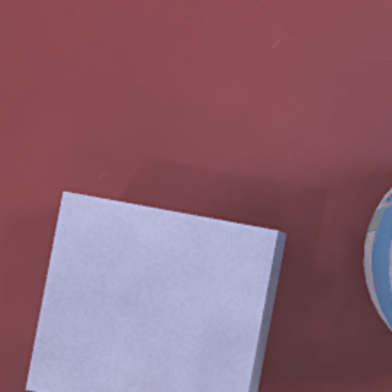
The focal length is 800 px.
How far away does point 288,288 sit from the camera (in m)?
0.286

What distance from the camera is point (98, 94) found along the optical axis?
0.987 ft

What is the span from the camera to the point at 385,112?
0.933 ft

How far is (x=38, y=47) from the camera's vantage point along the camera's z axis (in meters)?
0.306

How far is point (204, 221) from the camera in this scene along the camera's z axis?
0.231 meters

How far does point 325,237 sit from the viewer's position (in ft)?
0.935

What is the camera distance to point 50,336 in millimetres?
236

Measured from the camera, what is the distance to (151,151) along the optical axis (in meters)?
0.297
